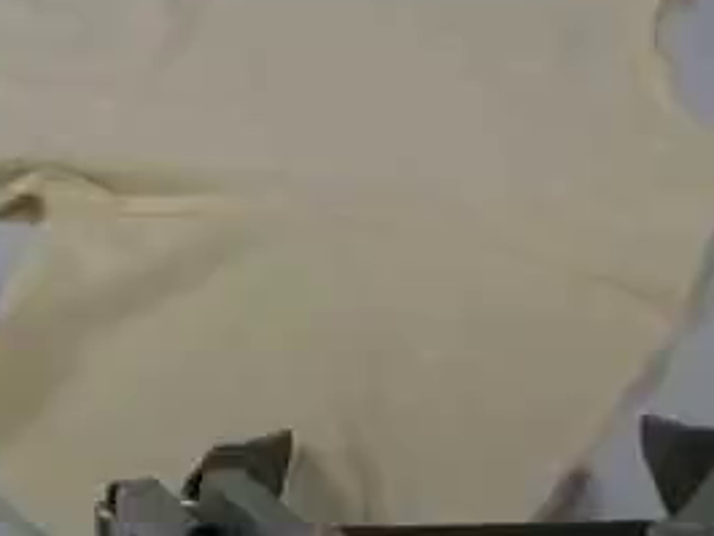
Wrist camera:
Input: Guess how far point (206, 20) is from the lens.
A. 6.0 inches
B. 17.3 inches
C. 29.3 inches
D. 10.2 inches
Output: B
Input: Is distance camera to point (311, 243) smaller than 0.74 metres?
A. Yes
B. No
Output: A
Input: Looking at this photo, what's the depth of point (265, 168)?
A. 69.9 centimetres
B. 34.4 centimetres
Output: B
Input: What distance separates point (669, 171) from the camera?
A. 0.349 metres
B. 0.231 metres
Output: A
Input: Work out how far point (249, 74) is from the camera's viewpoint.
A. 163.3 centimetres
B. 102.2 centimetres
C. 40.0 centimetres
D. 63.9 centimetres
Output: C
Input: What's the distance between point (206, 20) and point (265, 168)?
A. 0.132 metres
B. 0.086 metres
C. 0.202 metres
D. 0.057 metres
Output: A
